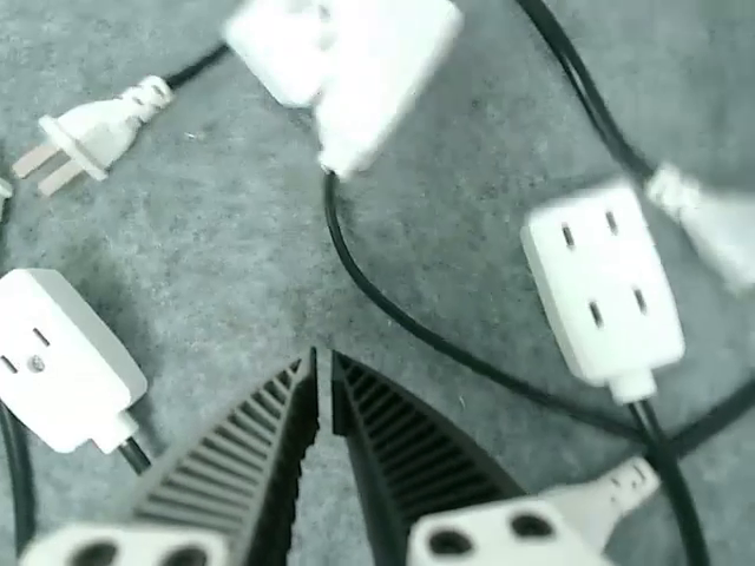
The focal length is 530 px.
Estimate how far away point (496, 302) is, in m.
0.165
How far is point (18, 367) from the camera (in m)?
0.149
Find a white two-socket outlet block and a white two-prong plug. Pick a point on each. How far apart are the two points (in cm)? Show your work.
White two-socket outlet block: pixel (602, 289), depth ≈ 14.5 cm
White two-prong plug: pixel (86, 135), depth ≈ 16.5 cm
Gap in the image plane ≈ 15.8 cm
Depth gap = 16.5 - 14.5 = 2.0 cm
Straight-line distance = sqrt(gap in the image plane^2 + depth gap^2) = sqrt(15.8^2 + 2.0^2) = 15.9 cm
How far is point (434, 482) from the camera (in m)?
0.084
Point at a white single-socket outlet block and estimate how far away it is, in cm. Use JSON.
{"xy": [63, 355], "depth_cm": 15.0}
